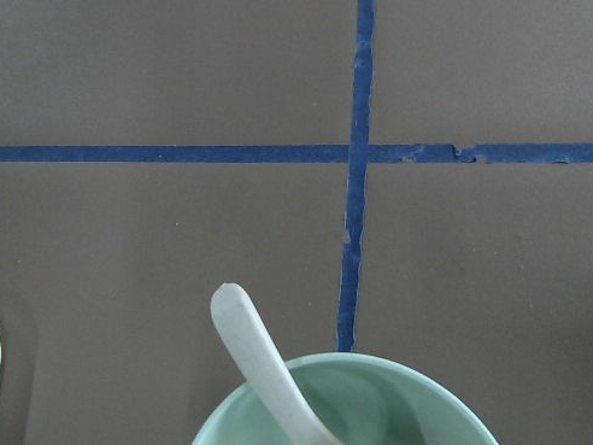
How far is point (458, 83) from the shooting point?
0.937 feet

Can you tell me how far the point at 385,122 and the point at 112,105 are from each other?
0.163m

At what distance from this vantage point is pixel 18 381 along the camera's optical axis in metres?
0.315

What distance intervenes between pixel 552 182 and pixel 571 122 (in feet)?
0.103

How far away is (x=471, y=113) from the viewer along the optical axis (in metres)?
0.280

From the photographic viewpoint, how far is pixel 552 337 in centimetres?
25.0

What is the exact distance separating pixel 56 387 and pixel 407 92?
0.249m

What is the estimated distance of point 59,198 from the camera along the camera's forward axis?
0.334m

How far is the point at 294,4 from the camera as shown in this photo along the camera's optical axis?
1.049 ft

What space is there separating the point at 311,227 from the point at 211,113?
0.090 metres

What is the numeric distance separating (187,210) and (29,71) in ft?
0.485

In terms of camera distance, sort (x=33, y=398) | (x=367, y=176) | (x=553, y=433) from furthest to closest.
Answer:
(x=33, y=398)
(x=367, y=176)
(x=553, y=433)

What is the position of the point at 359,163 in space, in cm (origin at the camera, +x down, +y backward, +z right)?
(-3.1, -29.0, 3.3)

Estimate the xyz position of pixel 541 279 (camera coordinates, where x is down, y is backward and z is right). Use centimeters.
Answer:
(2.6, -25.6, 11.4)

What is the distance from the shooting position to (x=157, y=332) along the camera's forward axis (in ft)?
0.984

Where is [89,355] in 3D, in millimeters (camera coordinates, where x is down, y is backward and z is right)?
(73, -307, -113)

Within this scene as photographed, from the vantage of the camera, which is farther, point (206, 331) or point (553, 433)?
point (206, 331)

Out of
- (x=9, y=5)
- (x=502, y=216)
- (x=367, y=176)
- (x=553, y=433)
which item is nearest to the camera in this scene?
(x=553, y=433)

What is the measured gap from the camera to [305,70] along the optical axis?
309 millimetres

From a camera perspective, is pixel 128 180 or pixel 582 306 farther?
pixel 128 180

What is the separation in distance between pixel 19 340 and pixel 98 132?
12.8 cm

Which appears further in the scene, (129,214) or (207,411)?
(129,214)

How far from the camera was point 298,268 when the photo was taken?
0.287 m
